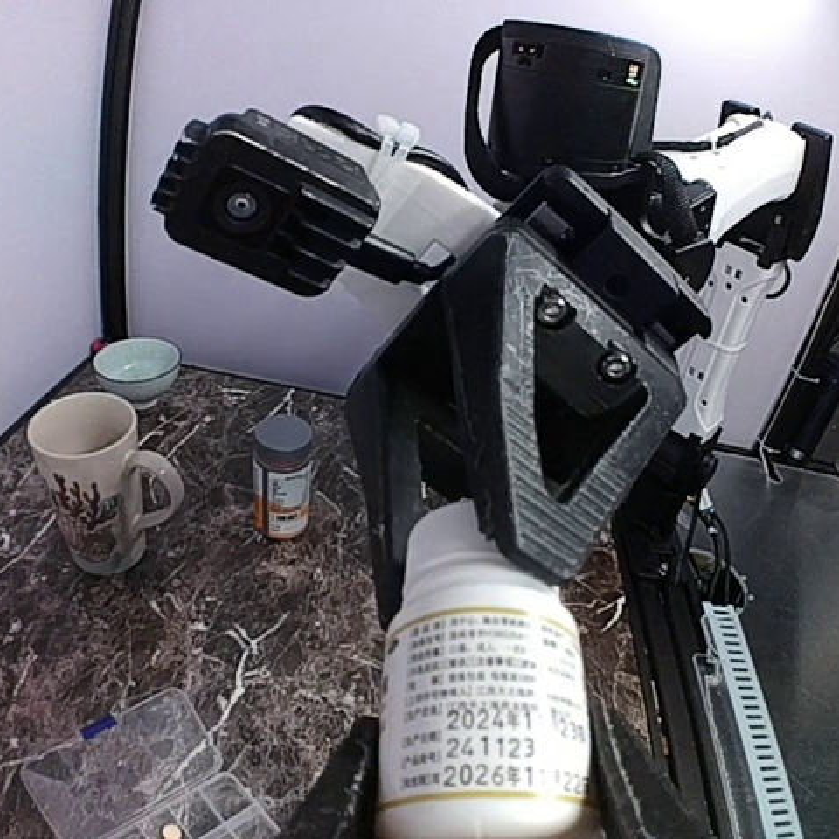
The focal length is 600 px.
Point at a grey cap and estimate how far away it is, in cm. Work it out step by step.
Pixel: (284, 437)
Edge pixels: (254, 437), (312, 437)
Span in the image = 312 - 254 = 58 px
Real span ~ 5.0 cm
Depth = focal length * real span / span in the image = 600 * 5.0 / 58 = 51.7 cm
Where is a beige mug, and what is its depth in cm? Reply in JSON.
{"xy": [90, 458], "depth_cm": 37.2}
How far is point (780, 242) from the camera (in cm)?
43.8
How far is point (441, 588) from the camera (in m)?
0.09
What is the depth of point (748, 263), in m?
0.47
